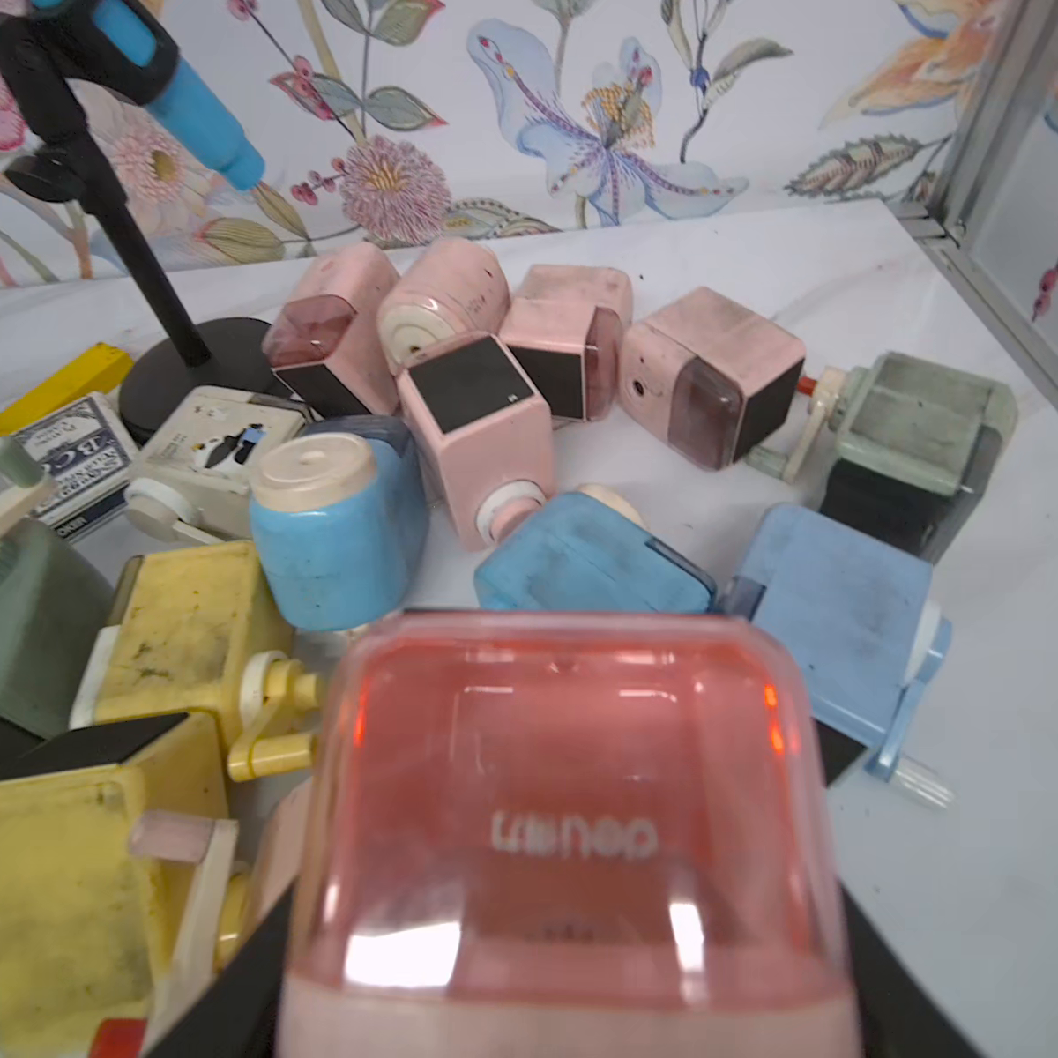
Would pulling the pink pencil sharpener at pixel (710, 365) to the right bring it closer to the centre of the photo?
no
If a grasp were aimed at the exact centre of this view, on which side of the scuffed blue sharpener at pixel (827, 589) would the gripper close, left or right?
left
